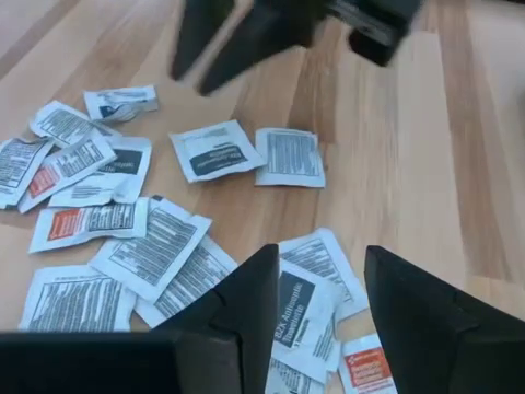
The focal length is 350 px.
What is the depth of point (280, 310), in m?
0.190
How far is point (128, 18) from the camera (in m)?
0.330
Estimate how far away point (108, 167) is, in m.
0.229
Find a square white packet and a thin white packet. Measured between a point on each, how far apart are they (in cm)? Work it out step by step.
Square white packet: pixel (68, 226), depth ≈ 20.3 cm
Thin white packet: pixel (78, 301), depth ≈ 17.8 cm
Gap across the image ≈ 4.2 cm
Depth gap = 20.3 - 17.8 = 2.5 cm
Total distance = √(gap across the image² + depth gap²) = √(4.2² + 2.5²) = 4.9 cm
